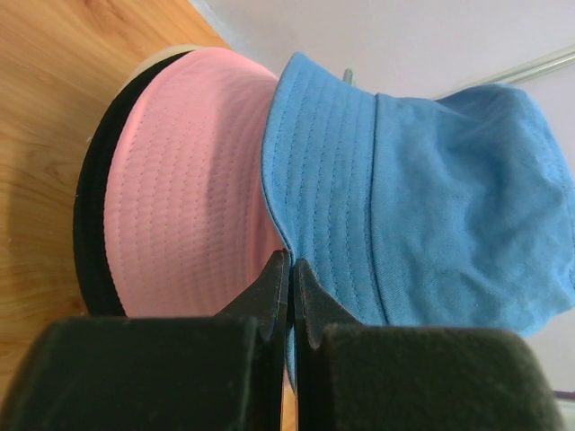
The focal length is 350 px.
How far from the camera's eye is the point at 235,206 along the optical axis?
15.9cm

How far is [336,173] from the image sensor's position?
0.517 feet

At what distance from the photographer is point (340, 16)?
1.990 feet

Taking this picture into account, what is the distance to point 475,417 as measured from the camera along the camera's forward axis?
0.03m

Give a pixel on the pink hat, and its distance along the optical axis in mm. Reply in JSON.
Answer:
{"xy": [189, 180], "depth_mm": 160}

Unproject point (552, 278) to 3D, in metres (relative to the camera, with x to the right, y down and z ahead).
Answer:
(0.109, 0.025, 0.145)

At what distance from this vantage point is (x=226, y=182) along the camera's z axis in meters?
0.16

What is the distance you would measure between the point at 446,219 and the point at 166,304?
0.13 meters

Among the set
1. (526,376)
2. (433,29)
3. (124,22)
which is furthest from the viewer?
(433,29)

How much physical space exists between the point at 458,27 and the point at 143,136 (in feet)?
2.40

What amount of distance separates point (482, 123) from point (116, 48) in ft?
1.08

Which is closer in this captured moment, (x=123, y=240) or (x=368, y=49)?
(x=123, y=240)

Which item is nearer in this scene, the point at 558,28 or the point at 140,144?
the point at 140,144

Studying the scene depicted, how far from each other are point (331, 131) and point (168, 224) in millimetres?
85

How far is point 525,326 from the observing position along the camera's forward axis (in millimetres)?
145

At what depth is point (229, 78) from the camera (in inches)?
7.30

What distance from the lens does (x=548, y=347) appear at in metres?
0.70

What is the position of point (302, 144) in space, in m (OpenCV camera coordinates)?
(0.004, -0.034, 0.159)
